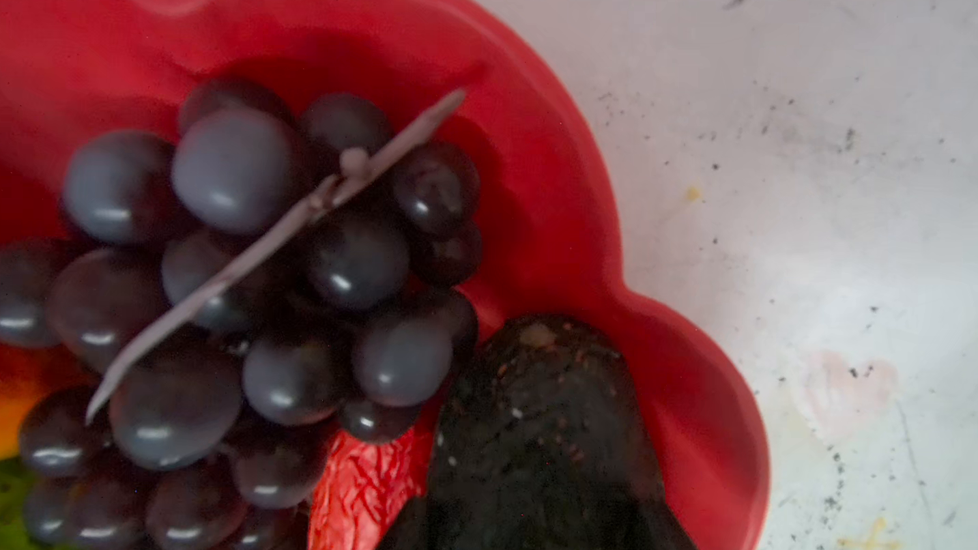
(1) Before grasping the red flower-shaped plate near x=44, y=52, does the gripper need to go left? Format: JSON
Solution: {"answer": true}
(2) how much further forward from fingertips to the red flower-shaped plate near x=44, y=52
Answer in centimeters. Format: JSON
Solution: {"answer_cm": 3.2}
